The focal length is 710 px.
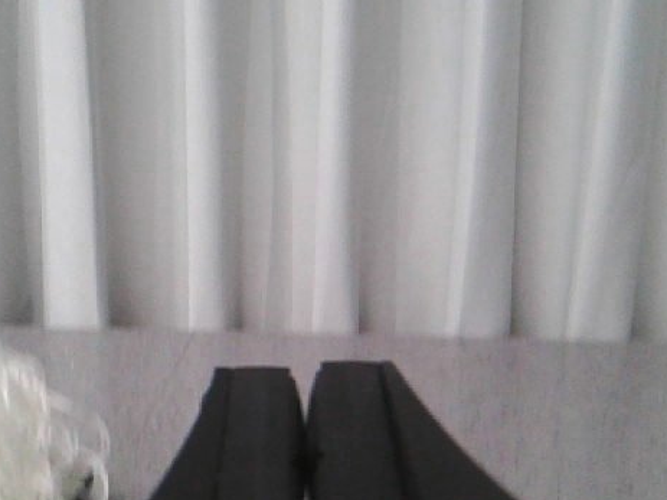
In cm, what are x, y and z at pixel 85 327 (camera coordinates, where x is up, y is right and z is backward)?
(-8.1, -25.9, -73.2)

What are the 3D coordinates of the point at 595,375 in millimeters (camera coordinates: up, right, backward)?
(-110, 231, -652)

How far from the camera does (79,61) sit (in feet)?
2.19

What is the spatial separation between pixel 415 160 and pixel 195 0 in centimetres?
26.8

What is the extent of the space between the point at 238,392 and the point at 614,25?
654 mm

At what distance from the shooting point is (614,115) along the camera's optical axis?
68.3cm

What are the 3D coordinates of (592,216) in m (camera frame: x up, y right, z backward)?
(0.033, 0.253, -0.716)

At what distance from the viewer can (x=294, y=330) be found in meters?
0.76

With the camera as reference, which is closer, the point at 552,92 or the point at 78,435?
the point at 78,435

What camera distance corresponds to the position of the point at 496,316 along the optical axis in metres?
0.75

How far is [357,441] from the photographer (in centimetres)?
9.2

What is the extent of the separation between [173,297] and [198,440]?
0.68 metres

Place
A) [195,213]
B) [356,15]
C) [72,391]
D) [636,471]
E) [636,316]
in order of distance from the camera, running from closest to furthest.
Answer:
1. [636,471]
2. [72,391]
3. [356,15]
4. [195,213]
5. [636,316]

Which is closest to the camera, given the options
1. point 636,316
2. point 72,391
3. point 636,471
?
point 636,471

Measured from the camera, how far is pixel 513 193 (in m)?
0.72

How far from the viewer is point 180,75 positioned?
0.69 m

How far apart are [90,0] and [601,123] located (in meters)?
0.50

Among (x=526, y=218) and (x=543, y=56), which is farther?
(x=526, y=218)

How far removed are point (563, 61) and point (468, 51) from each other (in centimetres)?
9.3

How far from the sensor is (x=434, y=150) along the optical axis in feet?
2.38

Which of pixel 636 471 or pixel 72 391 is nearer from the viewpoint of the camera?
pixel 636 471

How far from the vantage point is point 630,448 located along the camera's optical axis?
52.5 centimetres

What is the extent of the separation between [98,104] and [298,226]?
0.775 ft
